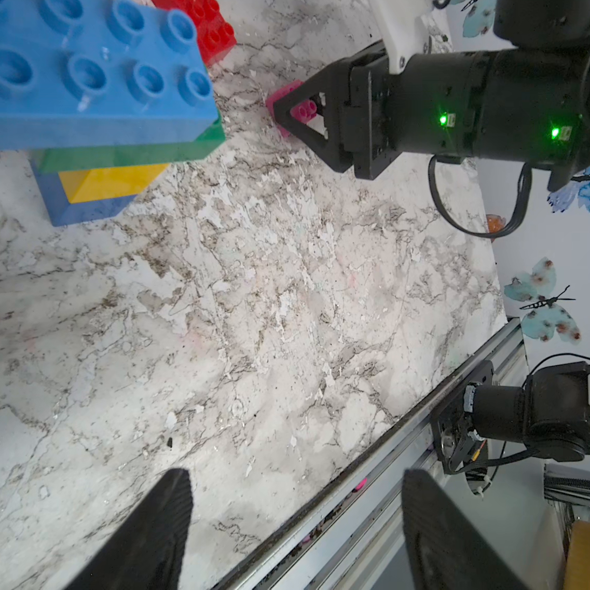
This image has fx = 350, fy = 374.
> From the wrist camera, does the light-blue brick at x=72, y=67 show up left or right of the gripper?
left
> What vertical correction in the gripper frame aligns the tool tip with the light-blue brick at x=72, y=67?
0.09 m up
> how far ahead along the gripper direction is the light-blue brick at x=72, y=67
0.04 m
